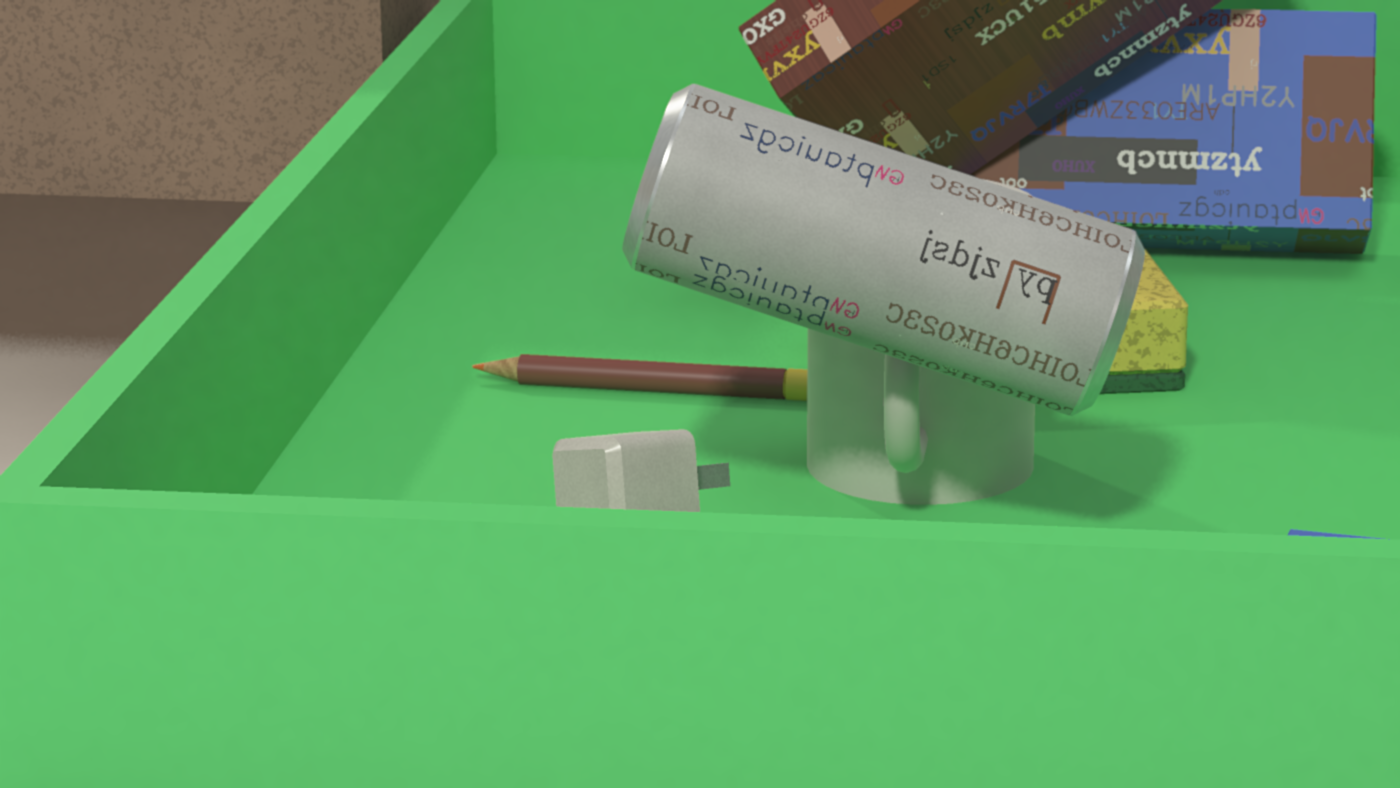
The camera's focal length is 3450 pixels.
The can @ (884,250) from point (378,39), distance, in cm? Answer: 43.8
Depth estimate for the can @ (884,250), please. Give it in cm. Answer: 91.1
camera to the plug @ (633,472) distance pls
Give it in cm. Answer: 88.3
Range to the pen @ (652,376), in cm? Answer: 109.8
